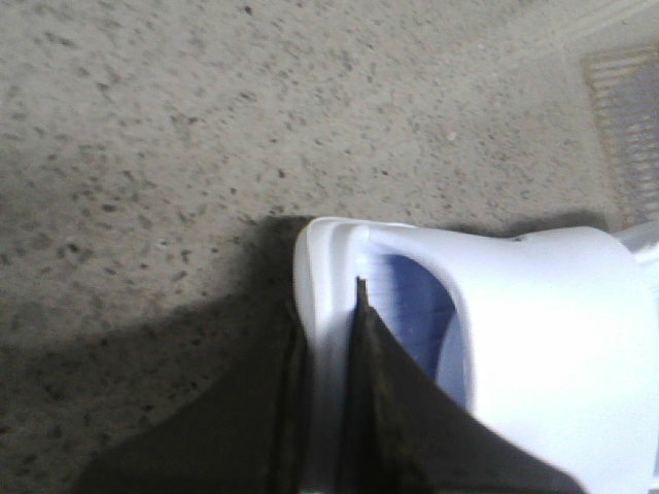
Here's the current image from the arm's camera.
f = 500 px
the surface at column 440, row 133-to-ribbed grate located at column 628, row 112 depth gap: 19.7 cm
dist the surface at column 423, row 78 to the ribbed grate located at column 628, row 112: 28.4 cm
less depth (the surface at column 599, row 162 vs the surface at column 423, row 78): The surface at column 423, row 78
